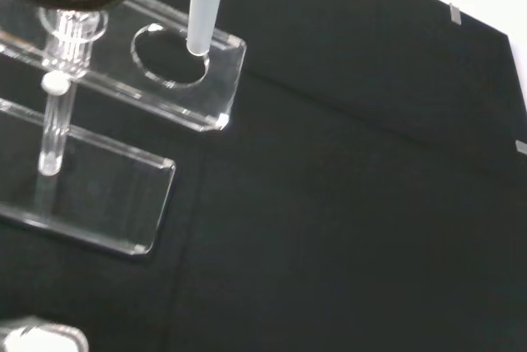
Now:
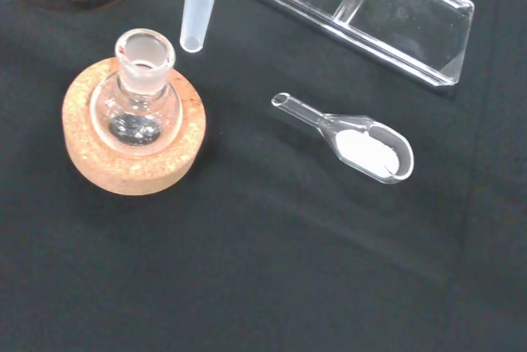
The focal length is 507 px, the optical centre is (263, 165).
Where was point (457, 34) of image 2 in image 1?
[156, 197]
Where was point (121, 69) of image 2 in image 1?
out of view
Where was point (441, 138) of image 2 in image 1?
[132, 308]
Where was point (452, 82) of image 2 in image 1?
[145, 250]
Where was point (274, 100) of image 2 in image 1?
out of view
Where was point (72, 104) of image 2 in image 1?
out of view
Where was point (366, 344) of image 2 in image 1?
out of view
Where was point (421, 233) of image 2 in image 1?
out of view
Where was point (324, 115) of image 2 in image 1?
out of view
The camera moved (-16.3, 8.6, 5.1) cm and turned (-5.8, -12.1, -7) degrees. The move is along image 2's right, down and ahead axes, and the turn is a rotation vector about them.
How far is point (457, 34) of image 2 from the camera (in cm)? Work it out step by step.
Same point in image 1: (156, 197)
Lens distortion: small
Corrected for the turn = (156, 197) rotated by (5.8, 12.1, 7) degrees = (265, 139)
Disparity in x = 265 − 457 = -192 px
Pixels from centre = 265 − 263 = 2 px
Depth = (focal length × move right − pixels from centre × move ahead) / disparity = (507 × (-16.3) − 2 × 5.1) / (-192) = (-8264.1 − 10.2) / (-192) = -8274.3 / (-192) = 43.1 cm
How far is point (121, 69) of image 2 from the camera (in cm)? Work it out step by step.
Same point in image 1: out of view, so can't triangulate
Estimated depth ≈ 24.0 cm
